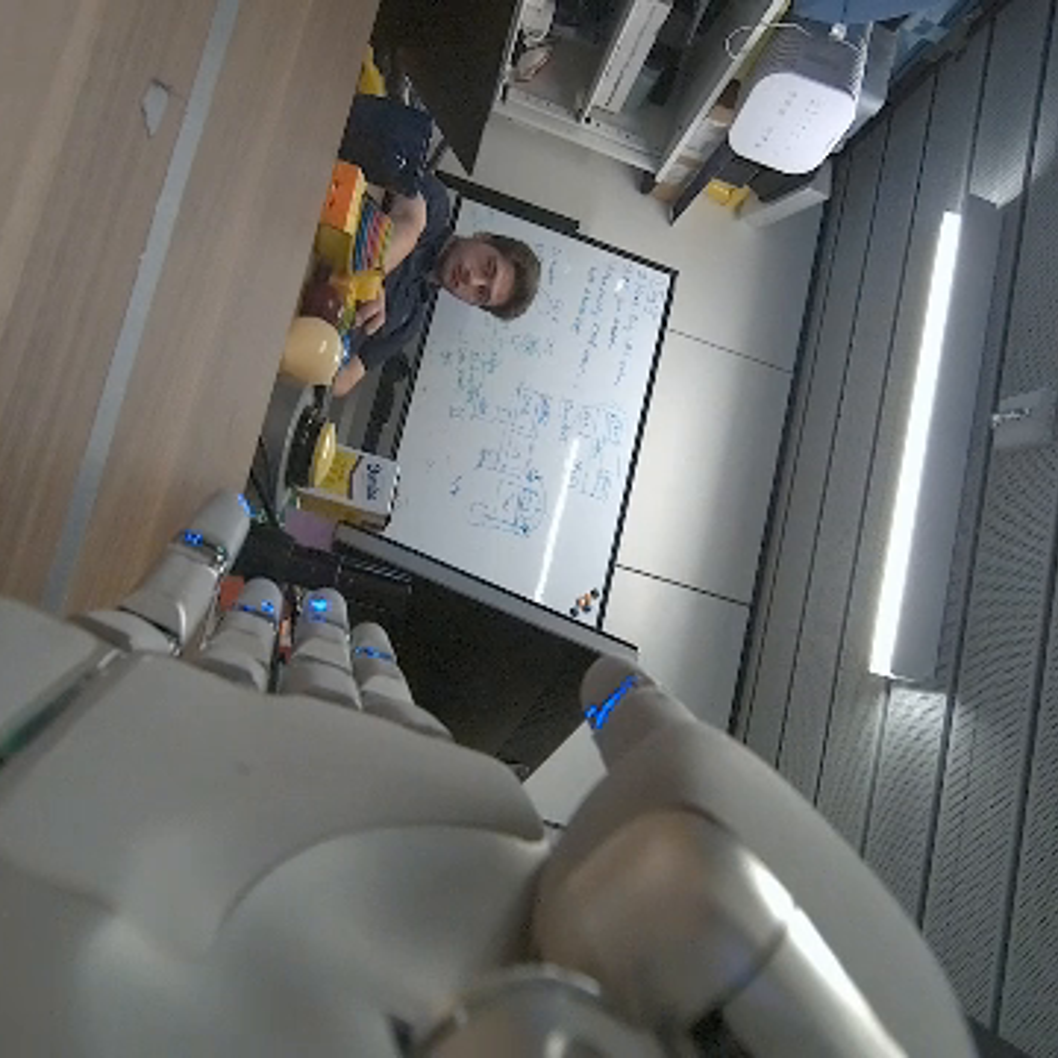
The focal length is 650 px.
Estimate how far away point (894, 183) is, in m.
2.147
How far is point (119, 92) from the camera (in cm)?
19.8
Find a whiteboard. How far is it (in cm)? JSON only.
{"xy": [533, 442], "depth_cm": 205.9}
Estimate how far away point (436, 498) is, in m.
2.005
